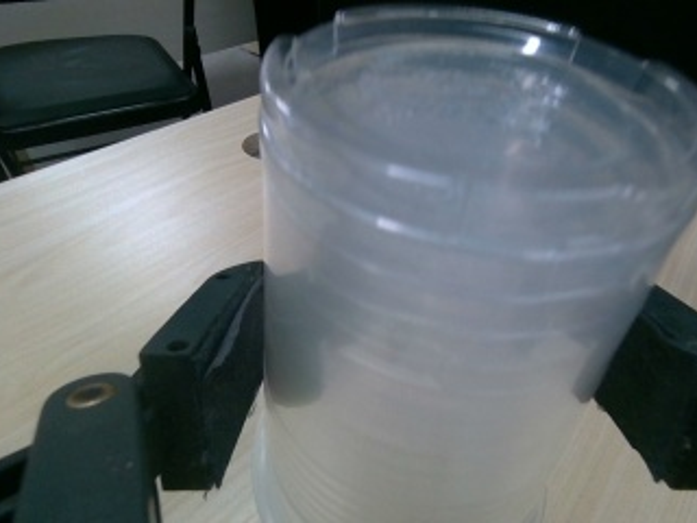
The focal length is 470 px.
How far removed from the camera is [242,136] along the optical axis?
41.2 cm

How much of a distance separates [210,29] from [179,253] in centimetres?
156.3

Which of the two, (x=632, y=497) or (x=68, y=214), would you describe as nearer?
(x=632, y=497)

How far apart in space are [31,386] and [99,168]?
0.189 metres

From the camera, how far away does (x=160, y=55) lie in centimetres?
110.5

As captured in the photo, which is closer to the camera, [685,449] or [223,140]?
[685,449]

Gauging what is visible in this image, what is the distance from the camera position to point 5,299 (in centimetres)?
26.9

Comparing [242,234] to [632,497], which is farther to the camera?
[242,234]

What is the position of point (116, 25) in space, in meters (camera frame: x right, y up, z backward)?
(-0.617, 0.631, -1.287)

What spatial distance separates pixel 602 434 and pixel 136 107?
1.004 meters

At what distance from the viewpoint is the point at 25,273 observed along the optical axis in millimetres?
283

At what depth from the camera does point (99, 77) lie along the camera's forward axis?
1.003m

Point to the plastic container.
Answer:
[478, 271]

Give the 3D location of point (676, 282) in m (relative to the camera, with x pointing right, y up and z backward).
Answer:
(0.219, -0.014, -0.302)

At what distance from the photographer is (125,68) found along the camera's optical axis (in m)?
1.041

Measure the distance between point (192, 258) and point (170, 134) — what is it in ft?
0.526

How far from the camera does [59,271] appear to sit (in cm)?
28.6

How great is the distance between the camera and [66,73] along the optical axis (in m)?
1.010
